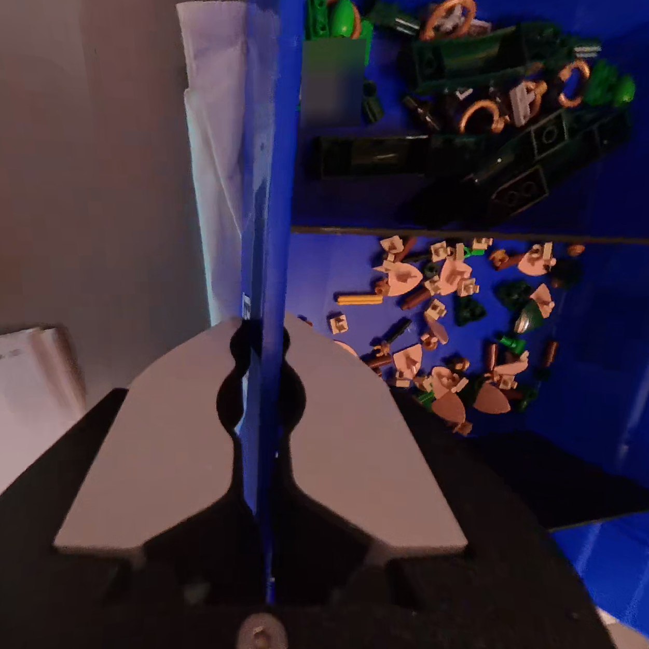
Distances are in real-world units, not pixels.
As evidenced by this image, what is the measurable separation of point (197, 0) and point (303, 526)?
185mm

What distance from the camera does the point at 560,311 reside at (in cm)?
25.2

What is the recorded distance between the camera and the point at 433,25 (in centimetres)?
18.0

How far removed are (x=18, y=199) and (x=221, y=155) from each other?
0.082 meters

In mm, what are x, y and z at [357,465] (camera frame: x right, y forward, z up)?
(5, 76, -26)

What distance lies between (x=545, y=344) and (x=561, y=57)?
138 mm

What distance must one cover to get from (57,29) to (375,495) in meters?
0.186

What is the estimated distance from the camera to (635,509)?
8.02 inches

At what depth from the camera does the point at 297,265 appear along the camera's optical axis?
192 millimetres

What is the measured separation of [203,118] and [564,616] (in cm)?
18.0

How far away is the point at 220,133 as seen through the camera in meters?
0.168

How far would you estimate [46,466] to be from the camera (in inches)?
2.64

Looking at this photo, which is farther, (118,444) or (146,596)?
(118,444)

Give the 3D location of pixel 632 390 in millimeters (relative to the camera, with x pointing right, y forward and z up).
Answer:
(145, 225, -34)

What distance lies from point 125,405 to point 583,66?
0.239m

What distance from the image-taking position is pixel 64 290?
0.165 meters

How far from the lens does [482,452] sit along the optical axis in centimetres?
23.5

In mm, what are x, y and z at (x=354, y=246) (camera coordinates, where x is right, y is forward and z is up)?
(11, 201, 35)

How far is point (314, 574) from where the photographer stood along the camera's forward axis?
0.073 metres
